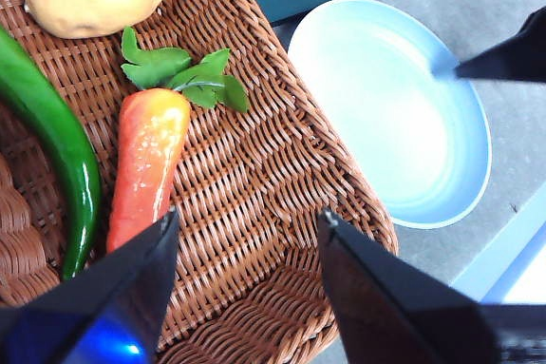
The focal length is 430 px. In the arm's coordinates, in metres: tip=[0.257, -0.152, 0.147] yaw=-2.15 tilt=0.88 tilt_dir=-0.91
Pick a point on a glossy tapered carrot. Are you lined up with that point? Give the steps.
Glossy tapered carrot: pixel (147, 166)
Where the gripper would land, going straight down: (164, 283)
Gap right in the image ≈ -0.020 m
Gap up in the image ≈ 0.054 m
Image right, in the arm's axes = (cos(yaw), sin(yaw)) = (cos(-2.15), sin(-2.15)) = (-0.547, -0.837)
Image up, in the arm's axes = (-sin(yaw), cos(yaw)) = (0.837, -0.547)
Move = gap right × image right + gap up × image up = -0.020 × (-0.547, -0.837) + 0.054 × (0.837, -0.547) = (0.056, -0.013) m
New position = tip + move = (0.257, -0.152) + (0.056, -0.013) = (0.313, -0.165) m
Distance to move = √(0.056² + (-0.013)²) = 0.057 m
Lined up (within 0.02 m)? 0.057 ≥ 0.02, so no
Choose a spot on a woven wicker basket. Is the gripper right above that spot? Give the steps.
Woven wicker basket: pixel (262, 182)
Where the gripper would land, going straight down: (164, 283)
Gap right in the image ≈ 0.058 m
Gap up in the image ≈ 0.064 m
Image right, in the arm's axes = (cos(yaw), sin(yaw)) = (cos(-2.15), sin(-2.15)) = (-0.547, -0.837)
Image up, in the arm's axes = (-sin(yaw), cos(yaw)) = (0.837, -0.547)
Move = gap right × image right + gap up × image up = 0.058 × (-0.547, -0.837) + 0.064 × (0.837, -0.547) = (0.022, -0.084) m
New position = tip + move = (0.257, -0.152) + (0.022, -0.084) = (0.279, -0.236) m
Distance to move = √(0.022² + (-0.084)²) = 0.087 m
Lined up (within 0.02 m)? 0.087 ≥ 0.02, so no
